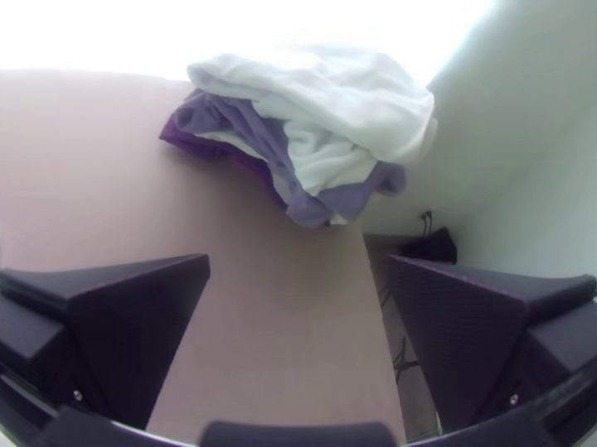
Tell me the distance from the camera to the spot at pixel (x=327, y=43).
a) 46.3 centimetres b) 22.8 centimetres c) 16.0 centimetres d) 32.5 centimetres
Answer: d
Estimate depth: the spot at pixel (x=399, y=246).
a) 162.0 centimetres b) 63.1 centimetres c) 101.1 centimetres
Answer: a
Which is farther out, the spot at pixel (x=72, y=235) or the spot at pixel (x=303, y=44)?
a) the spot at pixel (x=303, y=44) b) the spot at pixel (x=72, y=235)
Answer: a
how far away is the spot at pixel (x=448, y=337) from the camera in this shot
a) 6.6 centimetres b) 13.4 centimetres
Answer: a
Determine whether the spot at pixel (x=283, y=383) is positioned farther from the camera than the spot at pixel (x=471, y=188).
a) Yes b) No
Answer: b
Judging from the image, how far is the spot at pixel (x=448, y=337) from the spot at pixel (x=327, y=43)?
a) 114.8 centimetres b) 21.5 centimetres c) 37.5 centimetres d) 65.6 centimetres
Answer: c
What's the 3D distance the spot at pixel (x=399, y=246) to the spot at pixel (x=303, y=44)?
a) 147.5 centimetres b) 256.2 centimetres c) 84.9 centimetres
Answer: a
